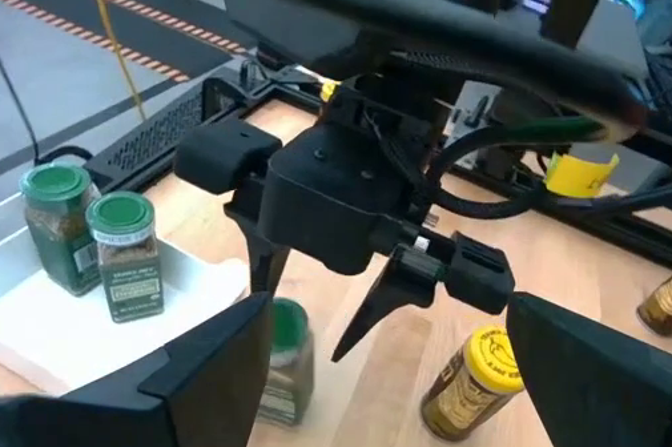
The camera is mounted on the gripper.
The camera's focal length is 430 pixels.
### Is 'go left' good advice for getting the gripper to the lid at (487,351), judging by the camera view?
no

### Relative to the gripper, which way, left or right in the camera view, is the lid's sideways misalignment?
right

### Pushing it away from the image centre, which direction does the tray at (47,331) go: right or left?
left

### Looking through the wrist camera, on which side of the gripper would you find the green-lidded spice jar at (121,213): right or left?
left

### Within the frame, could more equal-width items be lined up side by side to the right of the tray at (47,331) than to its left?
yes

### Of the gripper's right or left sides in the wrist camera view, which one lacks the green-lidded spice jar?
right

